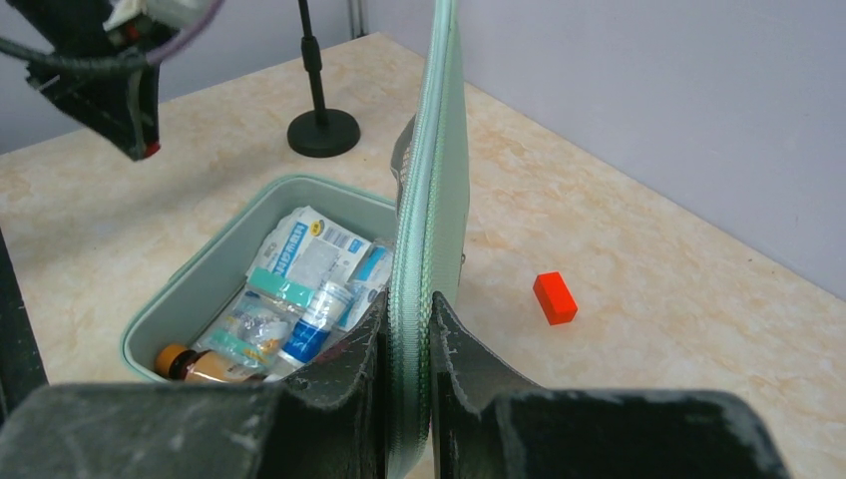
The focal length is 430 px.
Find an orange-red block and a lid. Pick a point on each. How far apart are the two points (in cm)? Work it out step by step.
Orange-red block: pixel (554, 294), depth ≈ 45.5 cm
Lid: pixel (175, 349), depth ≈ 37.7 cm
Difference across the image ≈ 35.9 cm
Depth difference = 45.5 - 37.7 = 7.8 cm
Straight-line distance = √(difference across the image² + depth difference²) = √(35.9² + 7.8²) = 36.7 cm
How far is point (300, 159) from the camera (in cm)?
62.7
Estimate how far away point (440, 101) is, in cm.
16.5
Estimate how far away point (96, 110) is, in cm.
36.3
